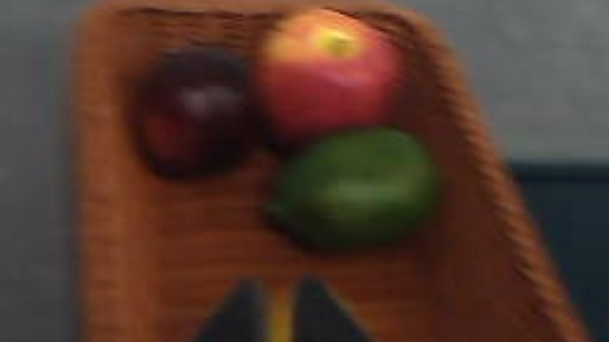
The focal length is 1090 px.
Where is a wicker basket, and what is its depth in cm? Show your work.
Pixel: (463, 302)
Edge pixels: (83, 251), (545, 251)
Size in the image = 545 - 83 = 462 px
Actual size ≈ 19.9 cm
Distance from the camera = focal length × actual size / size in the image = 1090 × 19.9 / 462 = 47.0 cm
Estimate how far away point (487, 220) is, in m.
0.492
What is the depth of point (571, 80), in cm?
68.5
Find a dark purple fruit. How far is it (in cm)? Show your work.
Pixel: (196, 121)
Edge pixels: (184, 48), (203, 175)
Size in the image = √((203 - 184)² + (175 - 48)²) = 128 px
Actual size ≈ 6.1 cm
Distance from the camera = focal length × actual size / size in the image = 1090 × 6.1 / 128 = 51.9 cm
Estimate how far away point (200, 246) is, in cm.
50.6
